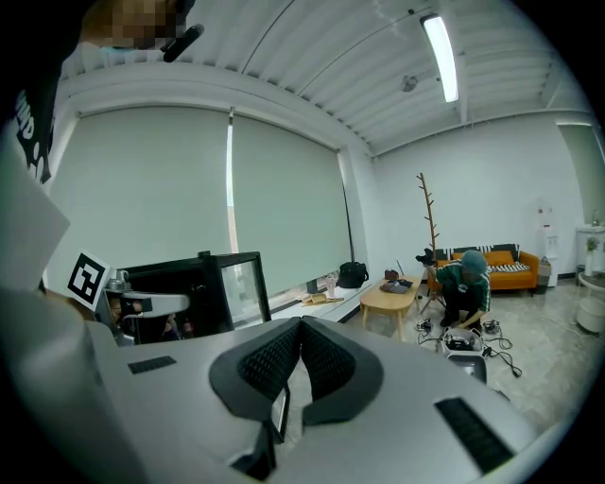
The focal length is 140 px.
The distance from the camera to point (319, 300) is 1.473 meters.
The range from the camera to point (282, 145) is 1.514 meters.
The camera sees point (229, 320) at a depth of 0.369 meters.
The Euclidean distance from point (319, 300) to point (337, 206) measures 1.365 meters.
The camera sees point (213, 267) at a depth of 0.366 meters.
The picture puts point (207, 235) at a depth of 1.017 meters.
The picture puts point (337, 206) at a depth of 2.080 meters.
